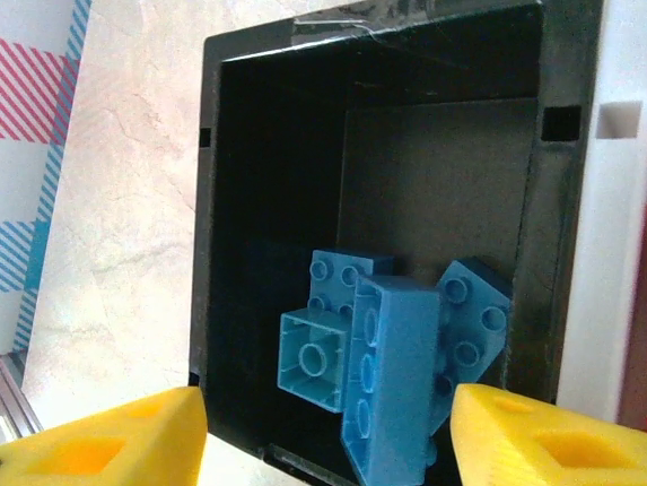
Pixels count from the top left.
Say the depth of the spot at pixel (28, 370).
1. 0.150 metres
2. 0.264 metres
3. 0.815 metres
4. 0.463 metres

4. 0.463 metres

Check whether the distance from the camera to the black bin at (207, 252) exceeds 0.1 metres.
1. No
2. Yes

2. Yes

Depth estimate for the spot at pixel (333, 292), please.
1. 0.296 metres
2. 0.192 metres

2. 0.192 metres

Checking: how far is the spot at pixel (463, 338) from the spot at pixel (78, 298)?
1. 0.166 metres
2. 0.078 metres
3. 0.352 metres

3. 0.352 metres

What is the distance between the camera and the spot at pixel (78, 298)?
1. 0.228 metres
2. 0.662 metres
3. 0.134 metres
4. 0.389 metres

4. 0.389 metres

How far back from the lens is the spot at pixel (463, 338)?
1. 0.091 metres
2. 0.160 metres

2. 0.160 metres

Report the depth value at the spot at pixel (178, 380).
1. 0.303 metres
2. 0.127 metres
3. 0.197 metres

1. 0.303 metres

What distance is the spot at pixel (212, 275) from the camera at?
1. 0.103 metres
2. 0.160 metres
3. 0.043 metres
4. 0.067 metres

2. 0.160 metres

